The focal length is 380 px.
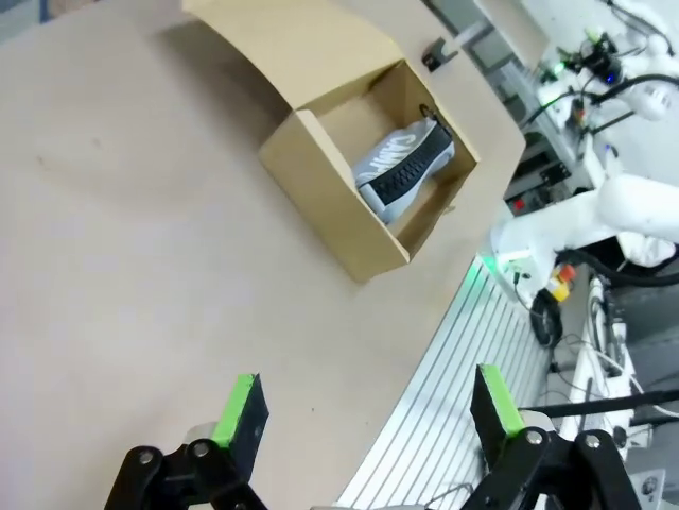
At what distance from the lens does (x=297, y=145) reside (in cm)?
35.5

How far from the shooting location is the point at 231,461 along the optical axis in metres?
0.09

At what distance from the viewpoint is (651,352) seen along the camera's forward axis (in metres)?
2.26

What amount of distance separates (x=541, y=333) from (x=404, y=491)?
22.50 inches

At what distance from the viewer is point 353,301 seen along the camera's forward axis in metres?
0.42

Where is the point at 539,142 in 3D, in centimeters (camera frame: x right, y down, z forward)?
(109.7, -64.7, 185.6)

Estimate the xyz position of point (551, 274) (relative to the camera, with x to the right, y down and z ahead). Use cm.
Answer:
(54.6, 3.6, 89.4)

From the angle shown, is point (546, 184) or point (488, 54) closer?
point (546, 184)

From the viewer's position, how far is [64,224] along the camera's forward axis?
268mm

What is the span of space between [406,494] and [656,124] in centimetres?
337.7

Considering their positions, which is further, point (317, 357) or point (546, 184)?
point (546, 184)

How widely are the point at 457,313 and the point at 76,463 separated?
674mm

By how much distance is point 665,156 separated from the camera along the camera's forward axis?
92.61 inches

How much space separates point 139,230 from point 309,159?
170mm

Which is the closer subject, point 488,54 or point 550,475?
point 550,475

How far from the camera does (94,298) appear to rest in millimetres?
272

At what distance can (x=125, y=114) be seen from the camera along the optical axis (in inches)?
12.68

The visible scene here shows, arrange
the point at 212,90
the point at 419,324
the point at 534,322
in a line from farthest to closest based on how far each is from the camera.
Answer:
the point at 534,322
the point at 419,324
the point at 212,90

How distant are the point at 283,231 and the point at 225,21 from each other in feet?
0.76

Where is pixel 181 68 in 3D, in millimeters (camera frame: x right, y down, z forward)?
(-177, -215, 370)

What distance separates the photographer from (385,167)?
1.485ft

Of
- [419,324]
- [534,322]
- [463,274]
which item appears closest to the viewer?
[419,324]

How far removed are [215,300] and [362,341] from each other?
6.60 inches
